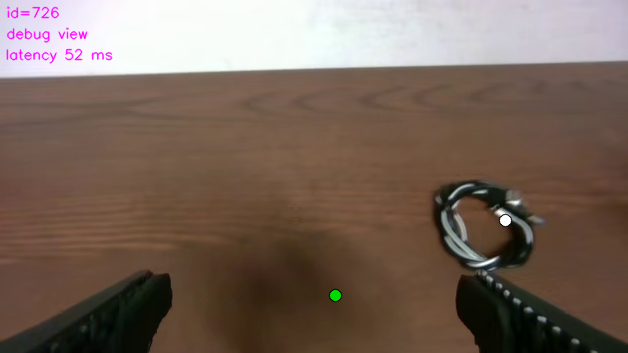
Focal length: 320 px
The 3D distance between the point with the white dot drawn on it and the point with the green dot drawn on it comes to 23.3 cm.
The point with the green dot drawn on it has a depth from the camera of 32.1 cm.
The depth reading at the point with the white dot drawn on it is 38.8 cm.
